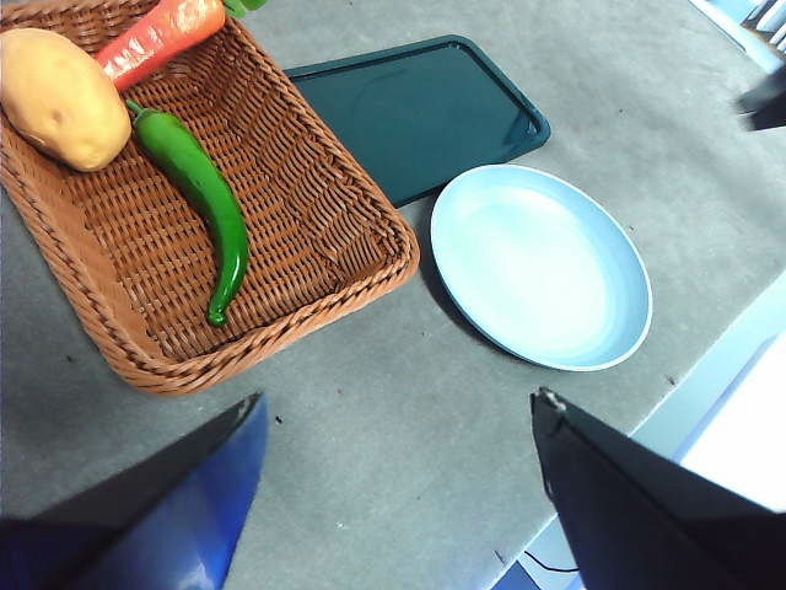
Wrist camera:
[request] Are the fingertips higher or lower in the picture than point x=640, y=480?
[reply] higher
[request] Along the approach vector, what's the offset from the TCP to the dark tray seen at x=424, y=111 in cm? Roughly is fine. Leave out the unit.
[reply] 44
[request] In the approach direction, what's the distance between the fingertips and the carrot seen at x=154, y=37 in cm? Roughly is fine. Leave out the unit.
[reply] 31
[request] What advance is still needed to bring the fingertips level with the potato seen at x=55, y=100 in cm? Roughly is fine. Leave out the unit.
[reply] 23
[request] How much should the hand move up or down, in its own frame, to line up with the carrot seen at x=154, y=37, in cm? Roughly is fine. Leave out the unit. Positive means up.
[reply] 10
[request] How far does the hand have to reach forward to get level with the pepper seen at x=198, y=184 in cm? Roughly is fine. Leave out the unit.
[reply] 25
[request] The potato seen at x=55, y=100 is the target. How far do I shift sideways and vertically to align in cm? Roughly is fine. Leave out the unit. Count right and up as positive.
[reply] -20, 6
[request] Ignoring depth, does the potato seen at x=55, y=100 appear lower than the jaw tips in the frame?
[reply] no
